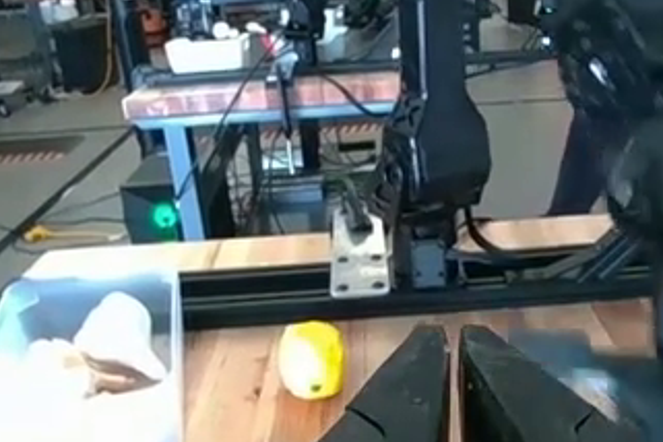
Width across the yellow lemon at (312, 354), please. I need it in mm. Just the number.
45
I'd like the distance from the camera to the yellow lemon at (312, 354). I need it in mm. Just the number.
452
